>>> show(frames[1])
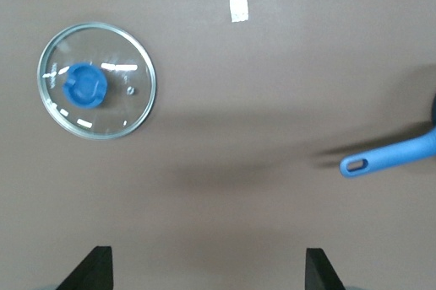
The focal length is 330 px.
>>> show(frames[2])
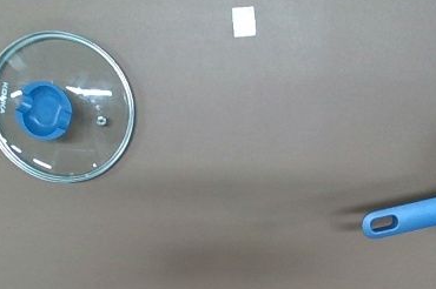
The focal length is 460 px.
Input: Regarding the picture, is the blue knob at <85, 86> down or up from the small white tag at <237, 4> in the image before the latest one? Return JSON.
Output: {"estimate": "down"}
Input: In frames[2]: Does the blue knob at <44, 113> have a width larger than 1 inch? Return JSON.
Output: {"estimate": true}
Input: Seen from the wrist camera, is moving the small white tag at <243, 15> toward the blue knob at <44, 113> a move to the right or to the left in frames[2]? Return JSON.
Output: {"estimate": "left"}
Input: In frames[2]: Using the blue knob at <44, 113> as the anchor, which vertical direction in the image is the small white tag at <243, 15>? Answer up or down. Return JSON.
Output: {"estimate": "up"}
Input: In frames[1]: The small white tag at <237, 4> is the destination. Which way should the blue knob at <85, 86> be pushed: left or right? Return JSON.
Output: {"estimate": "right"}
